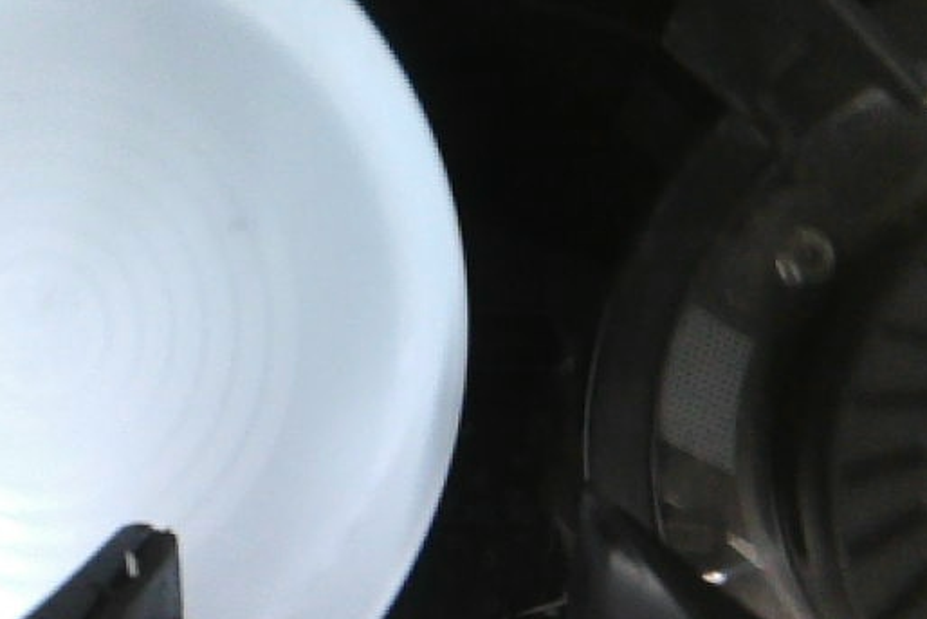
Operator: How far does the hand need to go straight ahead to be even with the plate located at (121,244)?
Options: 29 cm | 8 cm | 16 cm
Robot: 8 cm
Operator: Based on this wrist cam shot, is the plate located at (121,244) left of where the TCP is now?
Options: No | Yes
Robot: Yes
